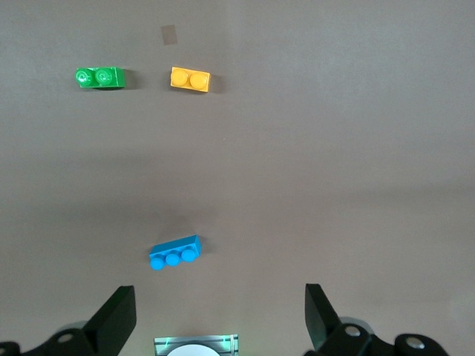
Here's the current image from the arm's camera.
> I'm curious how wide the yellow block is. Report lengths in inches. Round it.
1 in
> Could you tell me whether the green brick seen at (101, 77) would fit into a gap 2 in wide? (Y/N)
Y
